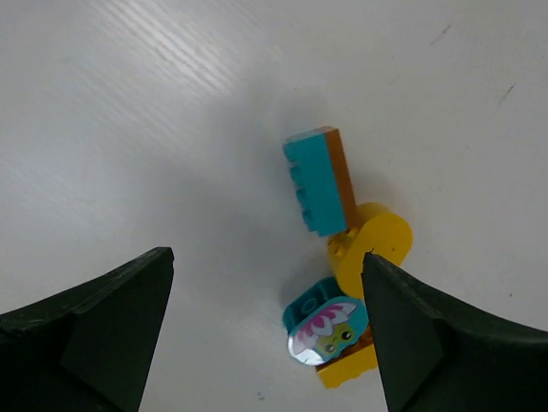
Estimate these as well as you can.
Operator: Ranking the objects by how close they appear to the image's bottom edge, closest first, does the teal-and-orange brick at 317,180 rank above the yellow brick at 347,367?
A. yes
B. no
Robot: B. no
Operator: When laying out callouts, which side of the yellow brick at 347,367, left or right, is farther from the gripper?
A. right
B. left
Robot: A. right
